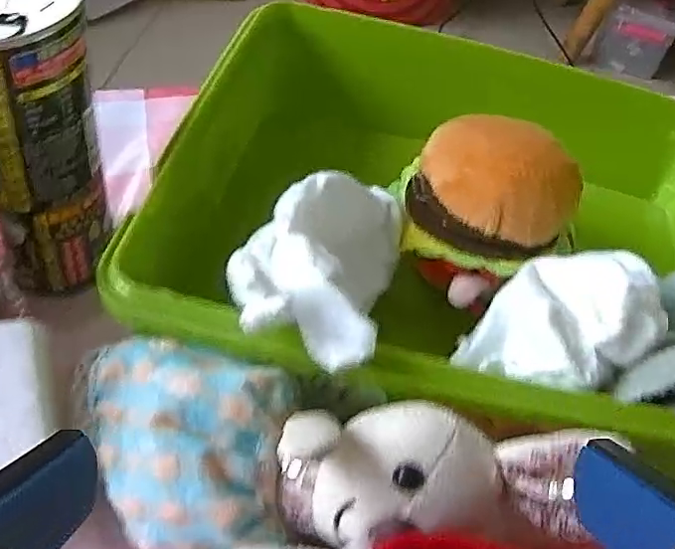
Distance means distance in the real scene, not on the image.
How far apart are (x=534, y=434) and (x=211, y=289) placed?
0.15 metres

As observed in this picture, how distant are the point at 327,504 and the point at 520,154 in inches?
6.05

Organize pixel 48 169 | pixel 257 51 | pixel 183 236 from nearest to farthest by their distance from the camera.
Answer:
pixel 48 169 → pixel 183 236 → pixel 257 51

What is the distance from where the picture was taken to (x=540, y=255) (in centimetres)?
28.8

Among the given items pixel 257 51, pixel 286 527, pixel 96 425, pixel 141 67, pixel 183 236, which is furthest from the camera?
pixel 141 67

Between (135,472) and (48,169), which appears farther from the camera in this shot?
(48,169)

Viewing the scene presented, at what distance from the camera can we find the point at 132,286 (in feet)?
0.75

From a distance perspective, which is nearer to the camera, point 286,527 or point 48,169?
point 286,527

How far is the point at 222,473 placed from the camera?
0.20m

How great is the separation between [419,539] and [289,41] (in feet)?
0.87

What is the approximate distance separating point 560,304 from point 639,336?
0.103 ft

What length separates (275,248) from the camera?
24.1cm

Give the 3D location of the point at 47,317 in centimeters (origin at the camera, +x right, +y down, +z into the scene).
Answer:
(-12.3, 1.8, 29.8)

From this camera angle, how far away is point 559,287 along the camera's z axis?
254 mm

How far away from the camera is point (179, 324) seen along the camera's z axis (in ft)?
0.74

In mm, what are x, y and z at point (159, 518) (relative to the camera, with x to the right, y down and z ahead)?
(-53, 72, 208)

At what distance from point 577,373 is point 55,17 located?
207 mm

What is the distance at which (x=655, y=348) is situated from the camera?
250mm

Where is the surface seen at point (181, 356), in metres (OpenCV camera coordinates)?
(-0.048, 0.025, 0.224)

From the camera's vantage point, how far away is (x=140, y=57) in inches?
38.37

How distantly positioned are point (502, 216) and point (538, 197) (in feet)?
0.06

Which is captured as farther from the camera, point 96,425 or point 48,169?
point 48,169

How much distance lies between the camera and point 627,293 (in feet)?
0.80
